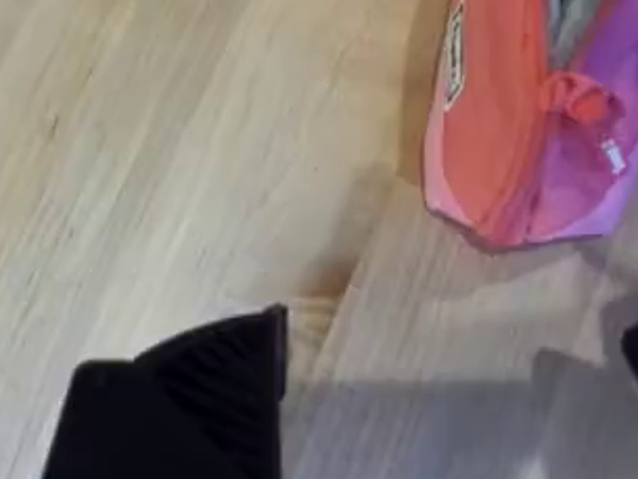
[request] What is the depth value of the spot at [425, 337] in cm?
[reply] 30.5
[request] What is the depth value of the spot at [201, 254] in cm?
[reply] 31.6
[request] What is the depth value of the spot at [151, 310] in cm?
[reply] 31.0
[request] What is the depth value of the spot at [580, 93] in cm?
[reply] 23.9
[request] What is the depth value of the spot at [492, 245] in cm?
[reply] 31.5
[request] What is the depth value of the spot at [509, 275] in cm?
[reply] 31.1
